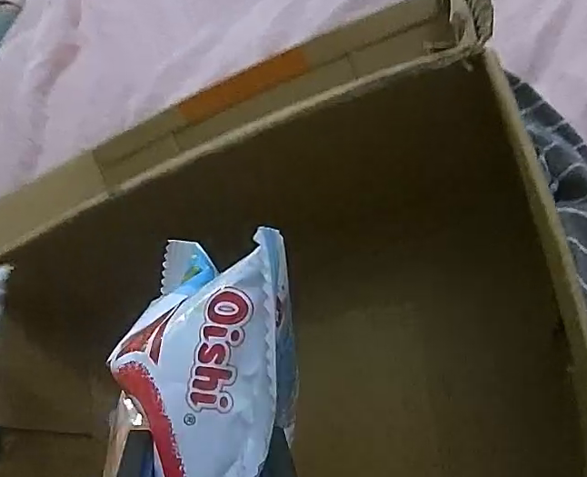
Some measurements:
distance the spot at pixel <412, 282> and the spot at pixel <507, 49>
[centimeters] Answer: Looks like 23.0 centimetres.
Estimate depth: the spot at pixel <412, 282>. [centimeters] Answer: Depth: 26.4 centimetres.
The spot at pixel <241, 394> further away than the spot at pixel <137, 192>? Reply YES or NO. Answer: NO
Between the spot at pixel <166, 363> and the spot at pixel <241, 394>, how far is it in centimeters? Answer: I'd say 1.6 centimetres.
